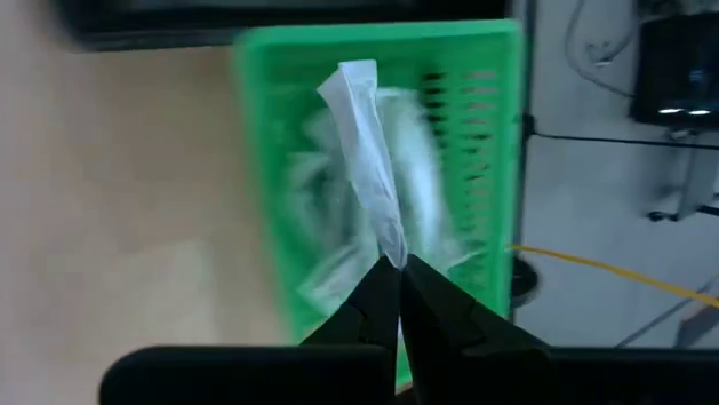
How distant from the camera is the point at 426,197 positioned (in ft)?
0.558

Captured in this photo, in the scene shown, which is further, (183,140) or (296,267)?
(296,267)

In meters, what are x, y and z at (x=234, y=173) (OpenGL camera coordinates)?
(-0.054, 0.013, -0.162)

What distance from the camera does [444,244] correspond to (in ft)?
0.616

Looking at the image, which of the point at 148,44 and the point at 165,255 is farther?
the point at 165,255

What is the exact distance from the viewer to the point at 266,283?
0.602 feet

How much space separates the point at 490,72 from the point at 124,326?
0.190 metres

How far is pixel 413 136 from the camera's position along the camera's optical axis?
16.8cm

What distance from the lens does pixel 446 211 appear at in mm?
193

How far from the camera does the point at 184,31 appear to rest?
0.111 m

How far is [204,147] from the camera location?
15.3cm

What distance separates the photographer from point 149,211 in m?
0.149

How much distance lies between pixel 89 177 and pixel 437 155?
0.153 meters

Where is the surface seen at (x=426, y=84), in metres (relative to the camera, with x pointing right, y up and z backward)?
(0.034, 0.060, -0.187)

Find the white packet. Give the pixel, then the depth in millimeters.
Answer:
[390,252], 104 millimeters

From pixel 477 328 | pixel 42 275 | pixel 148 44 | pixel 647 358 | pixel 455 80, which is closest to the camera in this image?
pixel 647 358

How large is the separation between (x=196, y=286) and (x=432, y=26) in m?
0.145

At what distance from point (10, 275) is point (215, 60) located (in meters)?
0.108

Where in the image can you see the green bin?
(266, 169)
